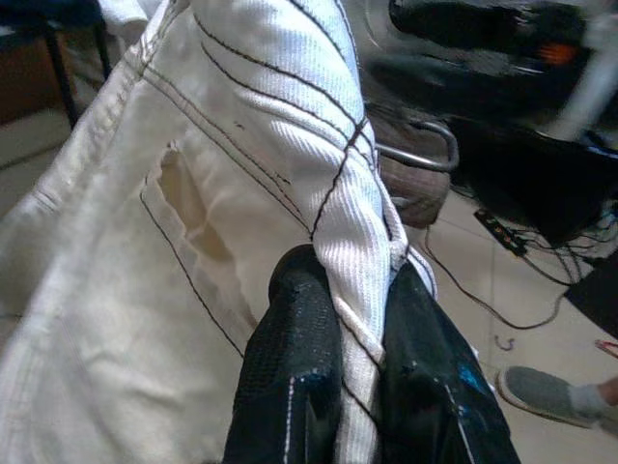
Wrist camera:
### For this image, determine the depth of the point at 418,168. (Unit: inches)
about 34.6 inches

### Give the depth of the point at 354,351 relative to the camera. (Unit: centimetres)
about 6.4 centimetres

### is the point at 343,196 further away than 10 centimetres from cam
no

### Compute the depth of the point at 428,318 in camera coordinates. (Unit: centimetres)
about 6.3 centimetres

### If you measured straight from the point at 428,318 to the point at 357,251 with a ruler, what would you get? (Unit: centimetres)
about 1.6 centimetres

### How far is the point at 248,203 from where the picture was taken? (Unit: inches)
about 4.8 inches

